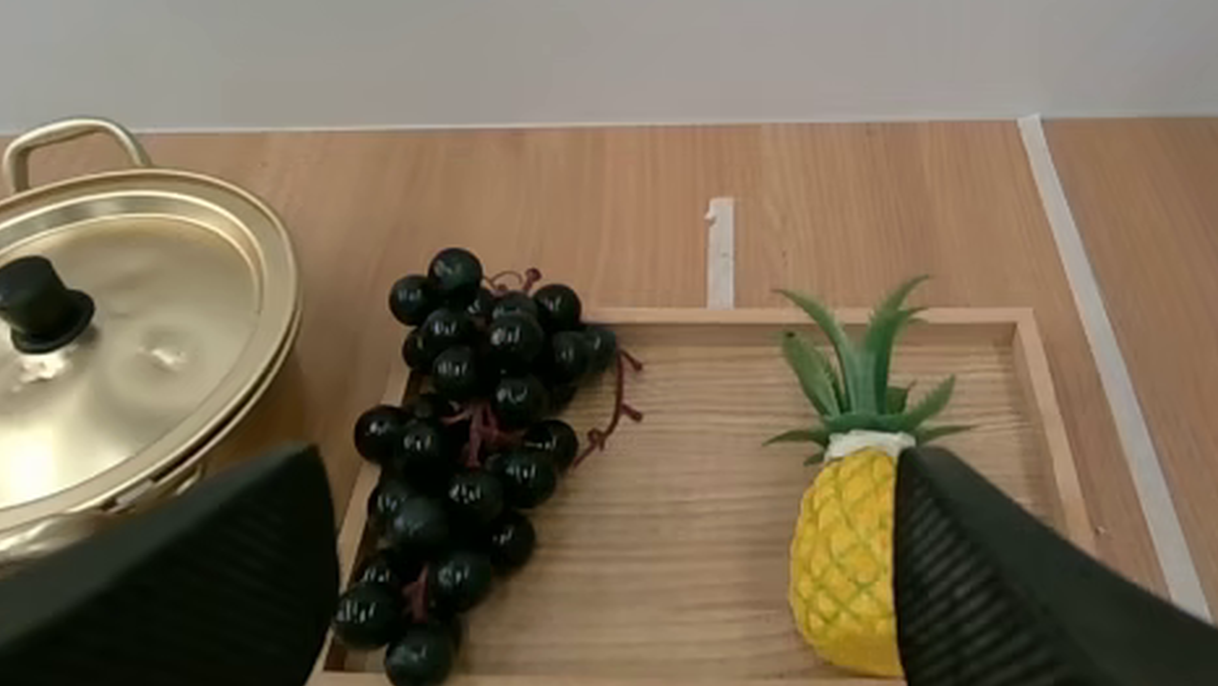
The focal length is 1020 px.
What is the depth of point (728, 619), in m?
0.342
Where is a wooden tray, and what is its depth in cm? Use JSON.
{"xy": [648, 622], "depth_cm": 34.2}
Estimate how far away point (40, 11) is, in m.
0.497
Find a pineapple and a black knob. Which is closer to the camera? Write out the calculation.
Pineapple: pixel (843, 530), depth: about 30.4 cm
Black knob: pixel (45, 311), depth: about 34.0 cm
Comparison: 30.4 < 34.0
Closer to the camera: pineapple
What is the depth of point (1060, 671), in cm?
7.0
